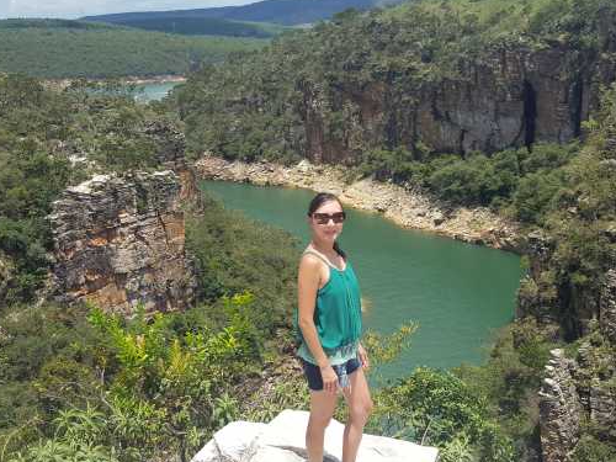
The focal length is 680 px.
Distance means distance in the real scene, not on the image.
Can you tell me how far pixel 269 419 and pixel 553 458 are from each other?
884 cm

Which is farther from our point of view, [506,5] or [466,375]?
[506,5]

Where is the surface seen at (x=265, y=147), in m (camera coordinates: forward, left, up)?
(61.08, 3.68, 7.40)

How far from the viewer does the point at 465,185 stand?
144 feet

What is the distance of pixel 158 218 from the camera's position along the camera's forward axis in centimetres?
2188

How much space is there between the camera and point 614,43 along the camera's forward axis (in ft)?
134

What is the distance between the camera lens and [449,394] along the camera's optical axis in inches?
415

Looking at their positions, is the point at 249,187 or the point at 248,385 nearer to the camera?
the point at 248,385

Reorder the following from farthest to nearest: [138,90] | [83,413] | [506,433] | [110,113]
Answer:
[138,90] → [110,113] → [506,433] → [83,413]

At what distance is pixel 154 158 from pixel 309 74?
4044 centimetres

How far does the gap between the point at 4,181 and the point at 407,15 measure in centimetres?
4994

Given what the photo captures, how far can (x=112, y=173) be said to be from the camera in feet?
69.3

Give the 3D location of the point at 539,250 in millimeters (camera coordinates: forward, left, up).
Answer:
(19996, -6919, -590)

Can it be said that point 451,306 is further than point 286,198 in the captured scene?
No

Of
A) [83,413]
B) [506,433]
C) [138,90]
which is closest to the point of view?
[83,413]

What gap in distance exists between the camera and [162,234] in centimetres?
2210

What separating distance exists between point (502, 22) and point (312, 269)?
53805 millimetres

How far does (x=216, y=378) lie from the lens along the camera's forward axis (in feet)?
26.5

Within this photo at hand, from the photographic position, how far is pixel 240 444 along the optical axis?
614 cm

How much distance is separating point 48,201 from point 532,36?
37249 millimetres

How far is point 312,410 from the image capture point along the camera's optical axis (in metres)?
5.15

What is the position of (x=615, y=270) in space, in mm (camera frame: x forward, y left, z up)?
(16269, -7561, -970)

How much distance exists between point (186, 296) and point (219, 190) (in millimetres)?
33944
